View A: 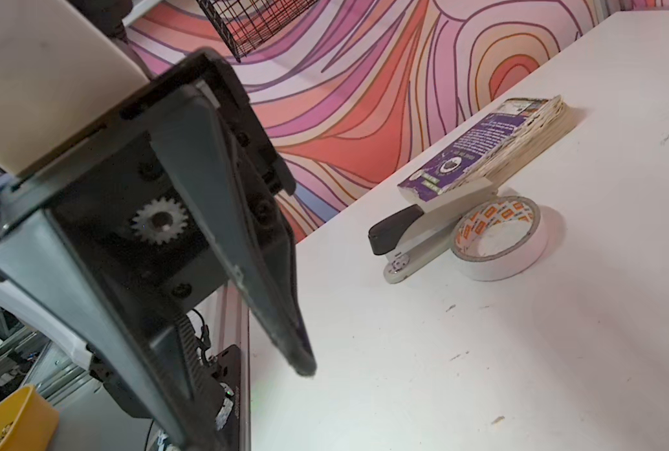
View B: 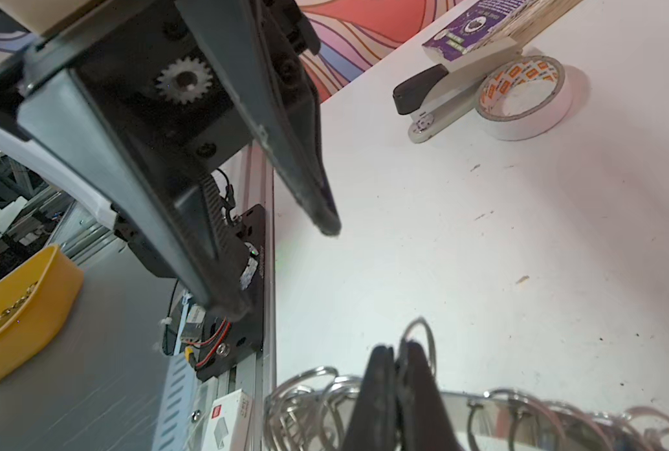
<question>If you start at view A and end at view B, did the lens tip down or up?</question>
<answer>down</answer>
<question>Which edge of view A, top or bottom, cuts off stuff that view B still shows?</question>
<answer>bottom</answer>
